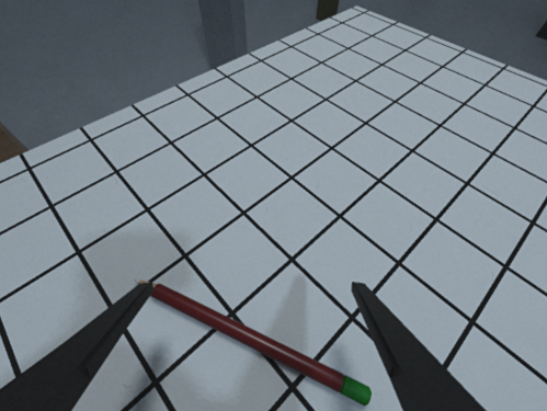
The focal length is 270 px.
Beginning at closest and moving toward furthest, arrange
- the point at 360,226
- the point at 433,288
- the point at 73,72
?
the point at 433,288
the point at 360,226
the point at 73,72

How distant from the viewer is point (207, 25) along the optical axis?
1329 millimetres

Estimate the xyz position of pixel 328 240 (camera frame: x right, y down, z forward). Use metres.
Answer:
(0.032, 0.021, 0.161)

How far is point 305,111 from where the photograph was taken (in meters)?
0.229

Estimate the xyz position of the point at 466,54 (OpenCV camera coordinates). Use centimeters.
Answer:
(20.2, -15.8, 28.5)

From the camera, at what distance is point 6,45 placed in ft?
5.666

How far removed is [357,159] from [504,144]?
0.118 m

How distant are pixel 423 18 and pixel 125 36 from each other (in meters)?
2.110

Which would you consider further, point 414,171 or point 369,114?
point 369,114

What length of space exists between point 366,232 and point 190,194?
0.113 meters

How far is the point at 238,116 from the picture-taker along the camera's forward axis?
22.4 centimetres

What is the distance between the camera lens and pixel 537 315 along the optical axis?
138mm

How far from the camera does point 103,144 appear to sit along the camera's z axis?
8.04 inches

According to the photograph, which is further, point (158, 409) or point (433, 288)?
point (433, 288)

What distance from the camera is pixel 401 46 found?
0.293 m

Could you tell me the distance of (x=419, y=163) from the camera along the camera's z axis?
0.644 ft

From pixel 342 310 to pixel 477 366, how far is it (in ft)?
0.209
